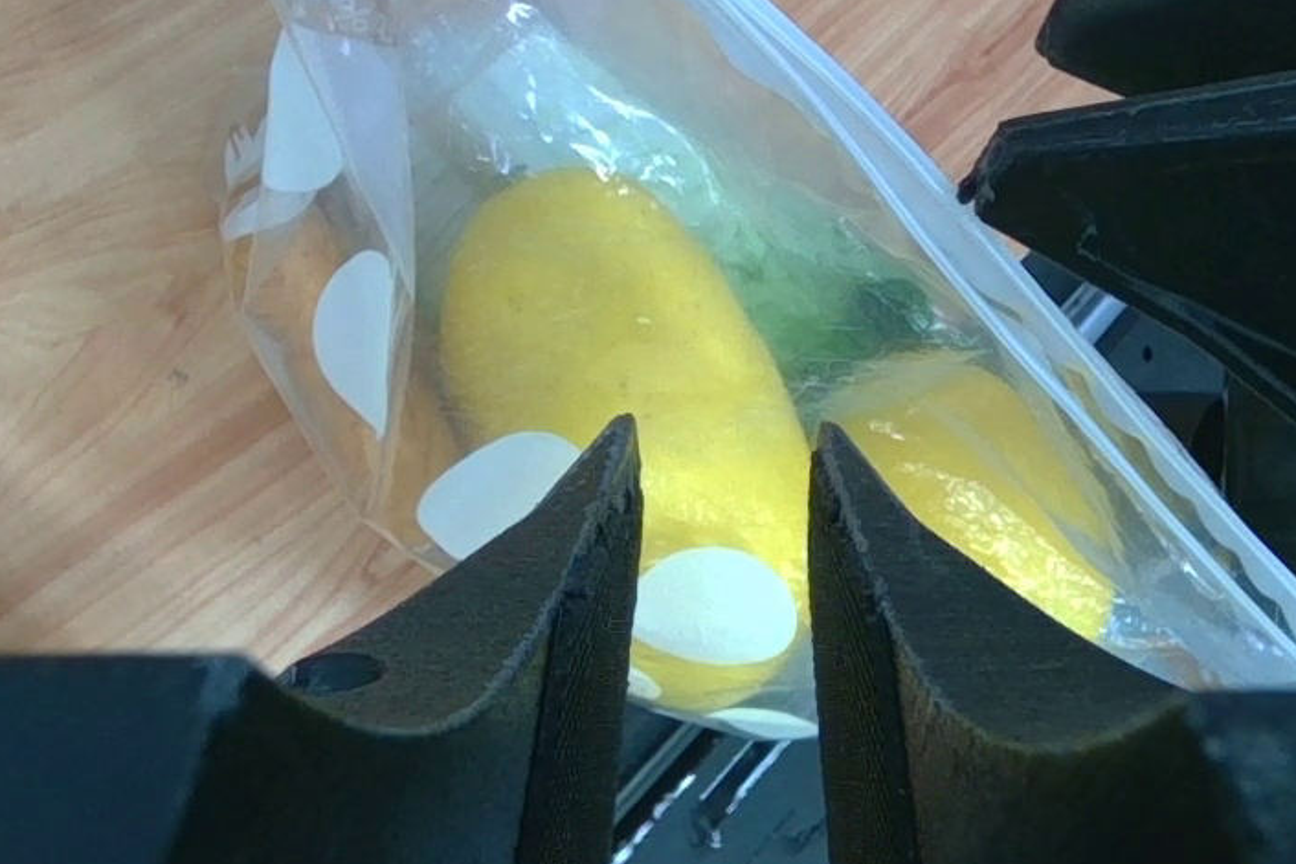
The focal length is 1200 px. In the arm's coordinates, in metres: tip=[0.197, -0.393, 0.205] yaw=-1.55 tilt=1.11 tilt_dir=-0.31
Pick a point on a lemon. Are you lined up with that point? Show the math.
Lemon: at (588, 318)
Going straight down, the gripper lands at: (320, 455)
Gap right in the picture: about 0.001 m
Gap up in the picture: about 0.021 m
Picture right, in the arm's axes = (cos(yaw), sin(yaw)) = (cos(-1.55), sin(-1.55)) = (0.021, -1.000)
Picture up, in the arm's axes = (-sin(yaw), cos(yaw)) = (1.000, 0.021)
Move = gap right * picture right + gap up * picture up = 0.001 * (0.021, -1.000) + 0.021 * (1.000, 0.021) = (0.021, -0.001) m
Goal = tip + move = (0.197, -0.393) + (0.021, -0.001) = (0.218, -0.394) m
Length of the move = sqrt(0.021^2 + (-0.001)^2) = 0.021 m
Lined up (within 0.02 m)? 0.021 >= 0.02, so no
